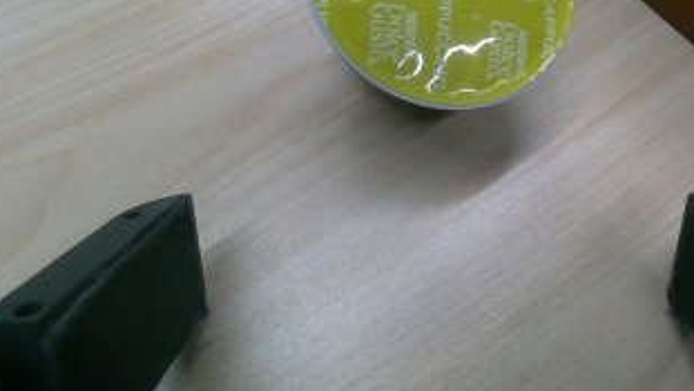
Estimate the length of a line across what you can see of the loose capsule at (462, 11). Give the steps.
True span: about 5.0 cm
Endpoints: (313, 11), (572, 11)
Span in the image = 572 - 313 = 259 px
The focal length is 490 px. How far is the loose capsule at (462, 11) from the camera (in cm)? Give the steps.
Depth = focal length * true span / span in the image = 490 * 5.0 / 259 = 9.5 cm
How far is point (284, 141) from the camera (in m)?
0.12
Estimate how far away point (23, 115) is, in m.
0.12
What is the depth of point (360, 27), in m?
0.09
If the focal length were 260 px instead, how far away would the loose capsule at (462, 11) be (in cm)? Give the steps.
Depth = focal length * true span / span in the image = 260 * 5.0 / 259 = 5.0 cm
